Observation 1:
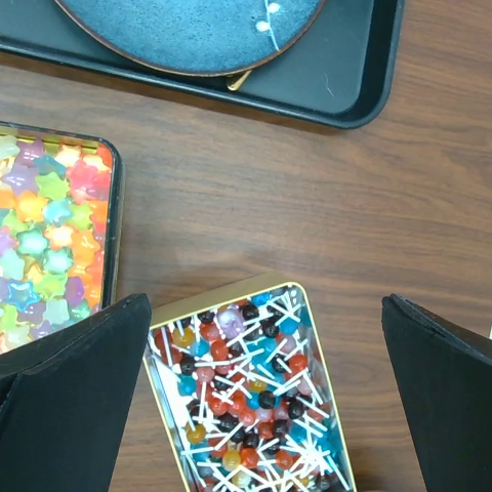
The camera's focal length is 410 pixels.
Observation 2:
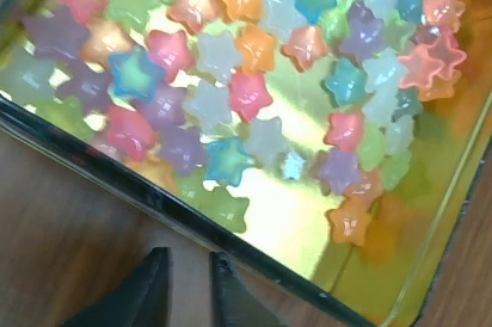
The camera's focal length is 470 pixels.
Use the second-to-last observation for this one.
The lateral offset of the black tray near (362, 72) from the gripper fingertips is seventy-eight millimetres right.
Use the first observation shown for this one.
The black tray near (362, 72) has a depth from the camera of three hundred twenty-five millimetres.
